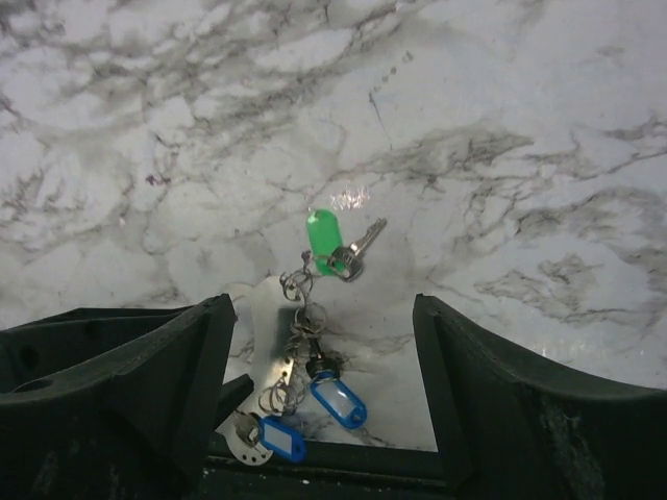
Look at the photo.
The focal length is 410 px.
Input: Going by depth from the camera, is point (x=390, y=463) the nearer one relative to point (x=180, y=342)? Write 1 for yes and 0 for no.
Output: 0
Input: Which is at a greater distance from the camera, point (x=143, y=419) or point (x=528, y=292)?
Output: point (x=528, y=292)
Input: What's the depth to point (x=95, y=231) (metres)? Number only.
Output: 0.358
